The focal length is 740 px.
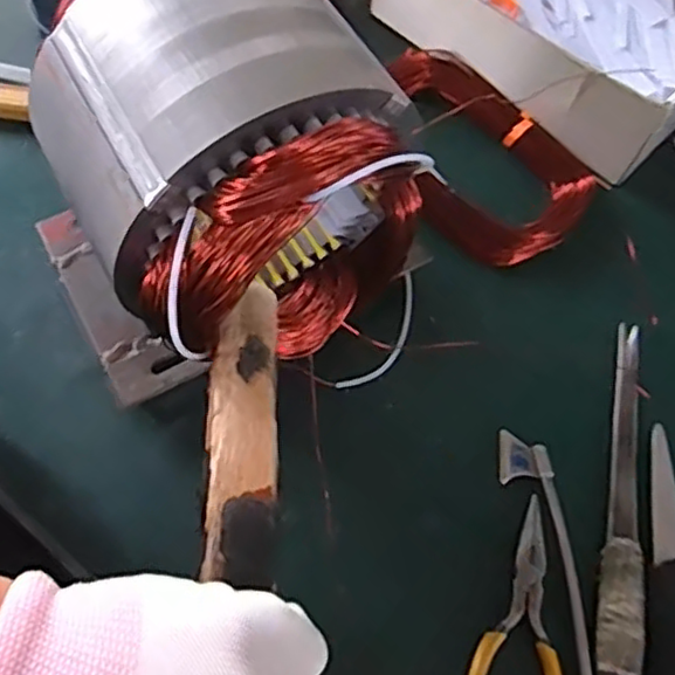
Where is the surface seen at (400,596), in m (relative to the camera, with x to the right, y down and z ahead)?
(0.032, 0.129, 0.391)

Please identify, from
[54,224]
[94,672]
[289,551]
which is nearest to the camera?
[94,672]

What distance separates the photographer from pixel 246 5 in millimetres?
287

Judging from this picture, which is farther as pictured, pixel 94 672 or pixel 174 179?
pixel 174 179

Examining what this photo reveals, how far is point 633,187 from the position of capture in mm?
518

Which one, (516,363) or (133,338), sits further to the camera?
(516,363)

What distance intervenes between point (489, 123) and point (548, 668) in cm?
34.2

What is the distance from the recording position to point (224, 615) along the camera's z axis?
0.24 metres

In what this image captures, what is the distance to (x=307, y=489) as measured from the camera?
40.6 cm

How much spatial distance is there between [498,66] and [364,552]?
0.35 m

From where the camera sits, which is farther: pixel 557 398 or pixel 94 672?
pixel 557 398

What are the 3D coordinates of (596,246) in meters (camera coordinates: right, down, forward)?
(0.173, -0.063, 0.495)

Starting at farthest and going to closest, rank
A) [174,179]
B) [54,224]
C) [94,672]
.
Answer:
[54,224]
[174,179]
[94,672]

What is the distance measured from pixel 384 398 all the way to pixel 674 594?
0.18m

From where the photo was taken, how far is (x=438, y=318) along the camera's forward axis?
468mm

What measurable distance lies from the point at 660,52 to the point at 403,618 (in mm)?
425

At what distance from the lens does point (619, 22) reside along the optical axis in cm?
53.4

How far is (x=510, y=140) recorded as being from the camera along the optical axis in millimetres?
517

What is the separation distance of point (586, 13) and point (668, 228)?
176mm

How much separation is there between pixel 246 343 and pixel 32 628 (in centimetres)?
13.4

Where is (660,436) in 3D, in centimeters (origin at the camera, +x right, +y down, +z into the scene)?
(18.5, 5.5, 43.6)

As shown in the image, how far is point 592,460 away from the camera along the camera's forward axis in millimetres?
429

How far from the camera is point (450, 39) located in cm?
53.5
